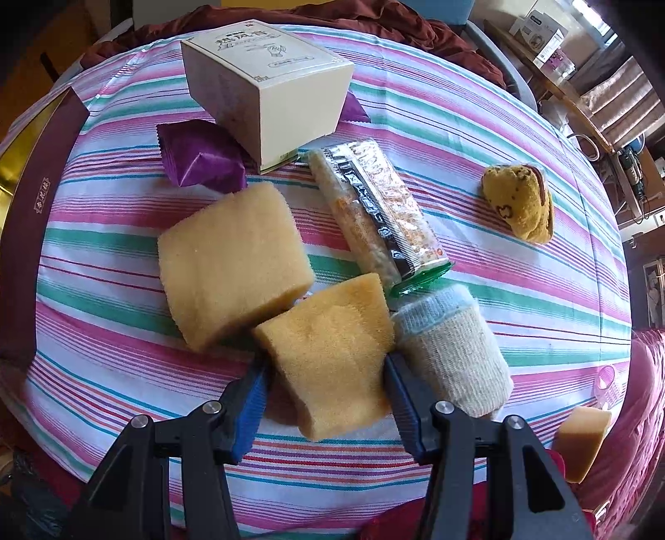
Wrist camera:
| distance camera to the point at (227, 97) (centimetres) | 8.9 |
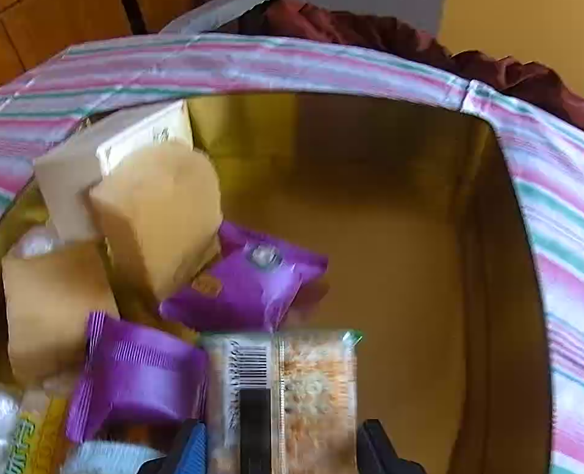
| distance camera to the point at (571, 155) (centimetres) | 26.3 |
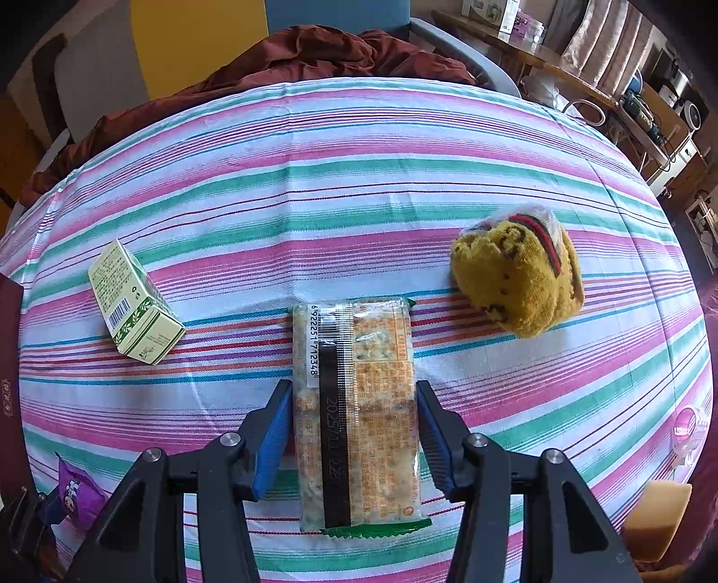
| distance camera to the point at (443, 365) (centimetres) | 13.6 |
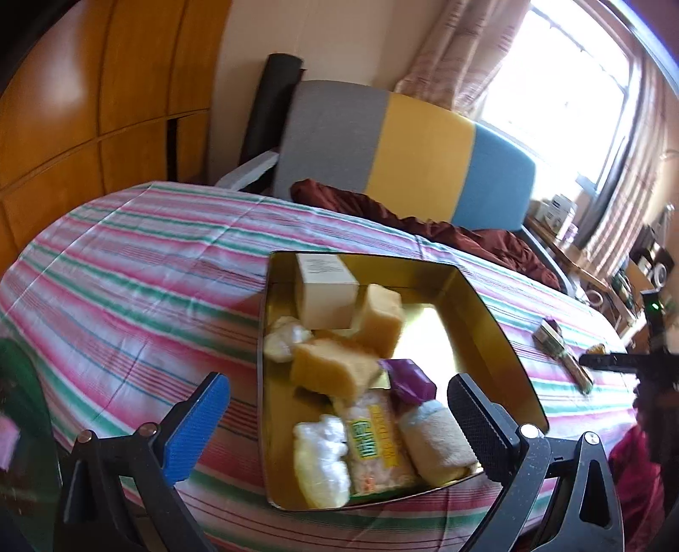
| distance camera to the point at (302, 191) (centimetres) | 57.2 |
